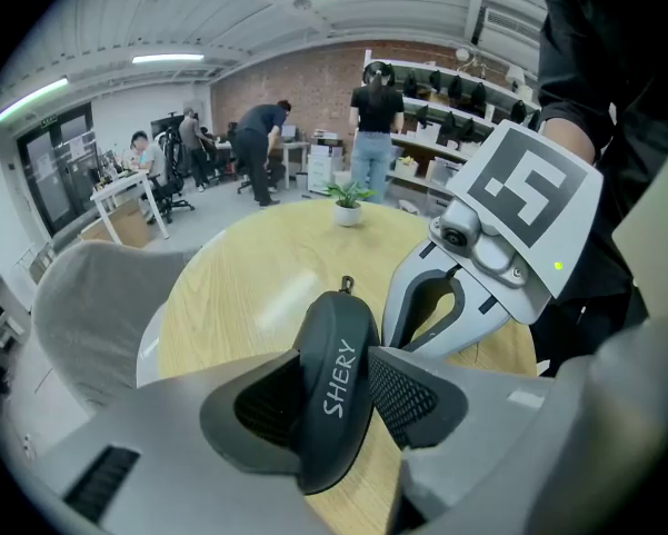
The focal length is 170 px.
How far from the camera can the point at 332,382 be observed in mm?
91

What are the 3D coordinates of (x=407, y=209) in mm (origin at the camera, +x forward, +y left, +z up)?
(2032, -964, 760)

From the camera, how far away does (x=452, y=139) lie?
1.30 metres

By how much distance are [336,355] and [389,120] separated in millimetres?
1608

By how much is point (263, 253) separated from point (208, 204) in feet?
9.33

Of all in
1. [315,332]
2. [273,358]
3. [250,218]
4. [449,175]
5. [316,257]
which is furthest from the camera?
[449,175]

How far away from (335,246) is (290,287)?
113 mm

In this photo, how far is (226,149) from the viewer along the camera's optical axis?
9.096 feet

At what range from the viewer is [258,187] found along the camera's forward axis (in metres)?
1.88

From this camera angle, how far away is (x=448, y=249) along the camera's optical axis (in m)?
0.12

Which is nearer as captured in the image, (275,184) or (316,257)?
(316,257)

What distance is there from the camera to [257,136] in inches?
55.42

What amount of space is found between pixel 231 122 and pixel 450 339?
3.47 meters

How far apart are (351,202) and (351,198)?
12 millimetres

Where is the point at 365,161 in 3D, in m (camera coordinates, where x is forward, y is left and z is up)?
(1.327, -0.275, 0.938)

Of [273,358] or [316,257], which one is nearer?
[273,358]

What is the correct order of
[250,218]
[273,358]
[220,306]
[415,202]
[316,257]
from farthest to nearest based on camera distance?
1. [415,202]
2. [250,218]
3. [316,257]
4. [220,306]
5. [273,358]

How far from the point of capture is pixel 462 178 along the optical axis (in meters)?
0.09

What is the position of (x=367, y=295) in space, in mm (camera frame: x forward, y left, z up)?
(218, -44, -37)

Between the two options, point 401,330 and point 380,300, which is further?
point 380,300

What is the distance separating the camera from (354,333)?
0.13 metres

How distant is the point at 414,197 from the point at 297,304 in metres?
2.71

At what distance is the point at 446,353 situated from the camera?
0.10m
